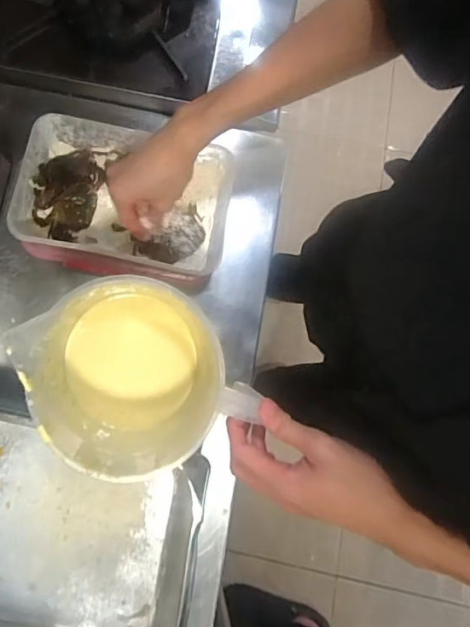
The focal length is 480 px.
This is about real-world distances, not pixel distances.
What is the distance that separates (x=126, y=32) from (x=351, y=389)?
515 mm

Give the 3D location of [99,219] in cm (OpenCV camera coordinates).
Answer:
(-18.0, -13.0, 59.1)

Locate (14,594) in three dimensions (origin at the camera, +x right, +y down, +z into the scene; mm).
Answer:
(-264, 309, 605)

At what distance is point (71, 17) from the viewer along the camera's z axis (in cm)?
55.1

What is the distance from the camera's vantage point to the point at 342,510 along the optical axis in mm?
427

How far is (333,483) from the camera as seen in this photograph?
16.82 inches

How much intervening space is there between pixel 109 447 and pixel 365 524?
21.5cm

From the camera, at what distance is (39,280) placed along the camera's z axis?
600 millimetres

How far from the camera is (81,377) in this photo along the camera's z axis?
1.651 feet

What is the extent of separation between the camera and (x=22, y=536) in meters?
0.606

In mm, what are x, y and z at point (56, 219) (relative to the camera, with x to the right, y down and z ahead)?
(-232, -127, 575)

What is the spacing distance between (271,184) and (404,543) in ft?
1.368

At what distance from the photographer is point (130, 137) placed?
21.82 inches

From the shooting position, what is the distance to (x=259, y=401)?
17.63 inches

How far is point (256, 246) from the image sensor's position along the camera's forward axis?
65.4 cm

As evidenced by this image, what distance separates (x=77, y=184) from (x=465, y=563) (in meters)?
0.510
